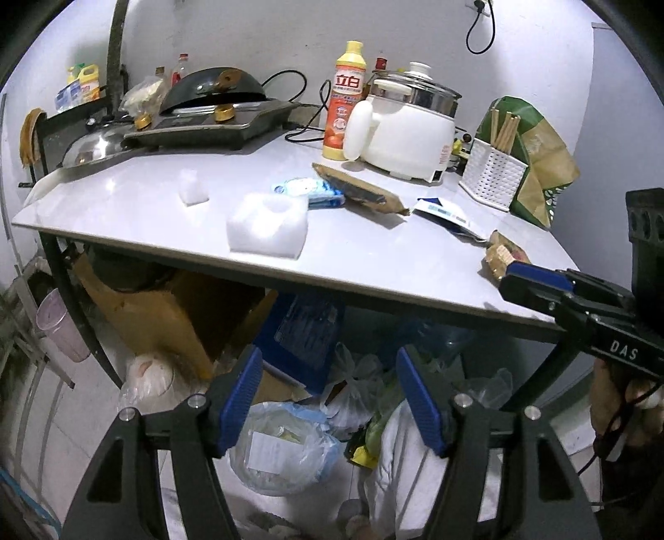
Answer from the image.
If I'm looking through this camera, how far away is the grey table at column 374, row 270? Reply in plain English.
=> Close to 216 millimetres.
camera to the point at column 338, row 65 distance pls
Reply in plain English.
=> Roughly 312 millimetres.
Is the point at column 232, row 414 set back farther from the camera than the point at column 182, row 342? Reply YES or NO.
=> NO.
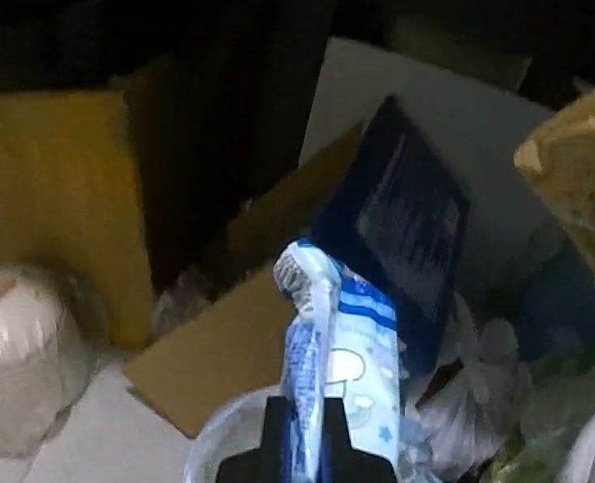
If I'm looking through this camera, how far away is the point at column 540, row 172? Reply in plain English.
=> Close to 99 millimetres.
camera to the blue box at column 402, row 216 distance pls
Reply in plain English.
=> Roughly 490 millimetres.
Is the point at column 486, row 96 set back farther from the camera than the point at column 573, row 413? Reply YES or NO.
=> YES.
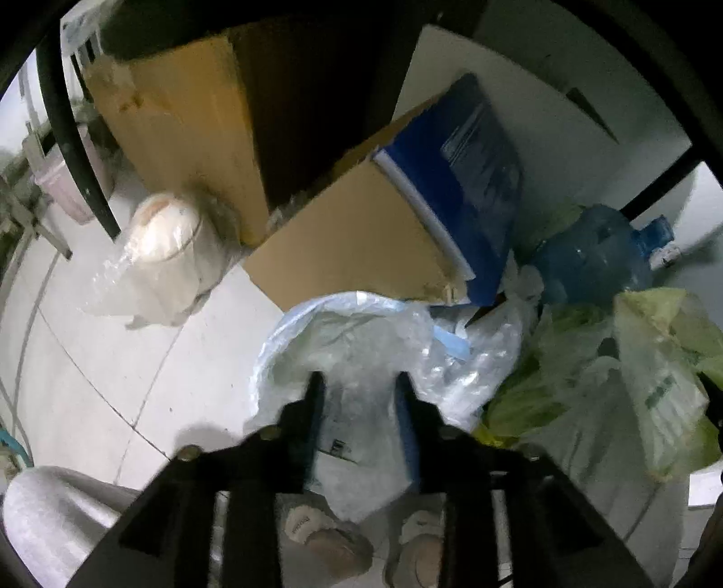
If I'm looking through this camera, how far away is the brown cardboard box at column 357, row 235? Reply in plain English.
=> Close to 248 millimetres.
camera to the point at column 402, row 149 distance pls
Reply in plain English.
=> Roughly 177 millimetres.
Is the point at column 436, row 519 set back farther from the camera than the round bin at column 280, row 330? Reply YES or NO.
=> YES.
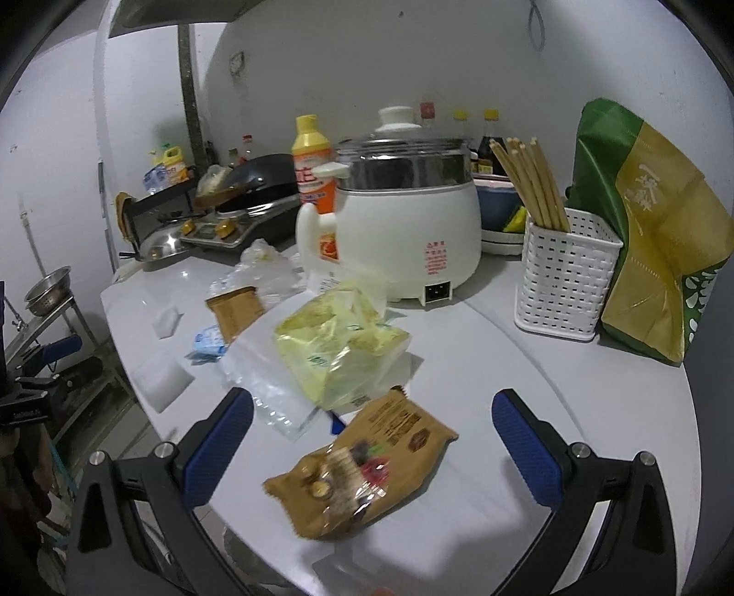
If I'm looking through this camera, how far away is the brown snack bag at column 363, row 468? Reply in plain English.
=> Close to 153 millimetres.
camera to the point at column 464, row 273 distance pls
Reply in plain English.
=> Roughly 309 millimetres.
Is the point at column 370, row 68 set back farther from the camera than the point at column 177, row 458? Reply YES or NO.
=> YES.
